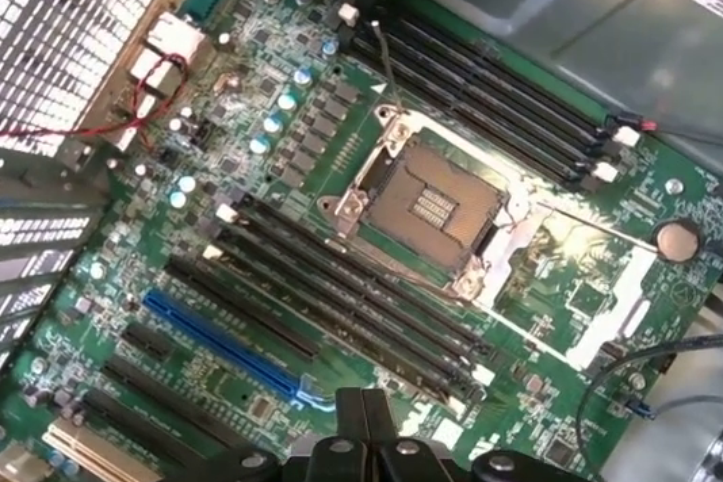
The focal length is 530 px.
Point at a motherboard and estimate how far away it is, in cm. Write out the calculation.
Pixel: (368, 201)
Edges: (106, 164), (576, 452)
Span in the image = √((576 − 106)² + (452 − 164)²) = 551 px
Actual span ≈ 28.3 cm
Distance = focal length × actual span ÷ span in the image = 530 × 28.3 ÷ 551 = 27.2 cm
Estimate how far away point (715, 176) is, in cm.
27.2
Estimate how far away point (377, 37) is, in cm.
27.6
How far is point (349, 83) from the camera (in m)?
0.280
